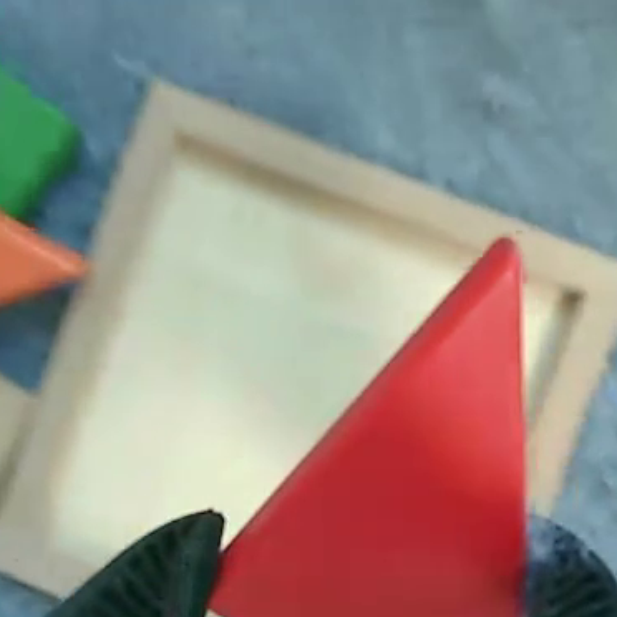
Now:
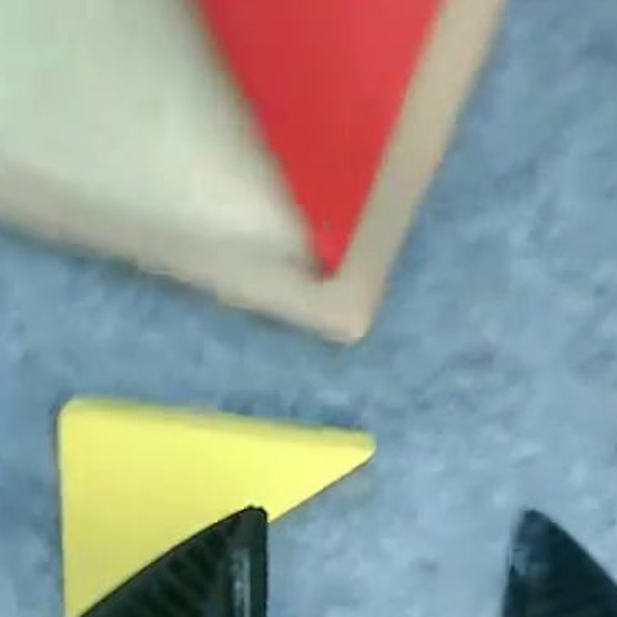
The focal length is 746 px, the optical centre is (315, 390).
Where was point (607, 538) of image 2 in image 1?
out of view
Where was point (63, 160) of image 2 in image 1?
hidden
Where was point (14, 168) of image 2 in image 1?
hidden
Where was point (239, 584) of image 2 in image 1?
on the gripper
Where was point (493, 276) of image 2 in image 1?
out of view
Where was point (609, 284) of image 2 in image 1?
out of view
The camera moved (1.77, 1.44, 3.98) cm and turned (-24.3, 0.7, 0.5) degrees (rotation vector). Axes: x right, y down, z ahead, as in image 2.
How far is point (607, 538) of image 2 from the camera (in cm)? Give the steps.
Match in image 1: out of view, so can't triangulate
Depth ≈ 18.3 cm
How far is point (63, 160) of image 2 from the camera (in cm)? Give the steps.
Match in image 1: hidden, so can't triangulate
Depth ≈ 14.9 cm
